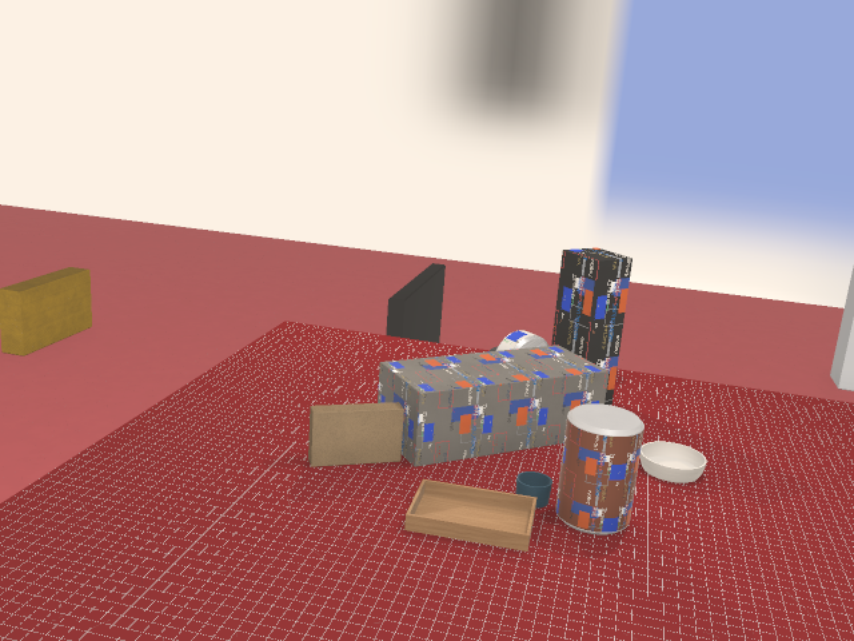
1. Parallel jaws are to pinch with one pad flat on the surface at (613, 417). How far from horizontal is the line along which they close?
About 90 degrees
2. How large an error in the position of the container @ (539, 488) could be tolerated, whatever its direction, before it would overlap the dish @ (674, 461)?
About 6 in
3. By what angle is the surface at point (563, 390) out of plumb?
About 0 degrees
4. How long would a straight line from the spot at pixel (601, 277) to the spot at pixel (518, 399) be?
About 9 in
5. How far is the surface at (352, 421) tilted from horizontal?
About 90 degrees
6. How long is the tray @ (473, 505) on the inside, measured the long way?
About 4 in
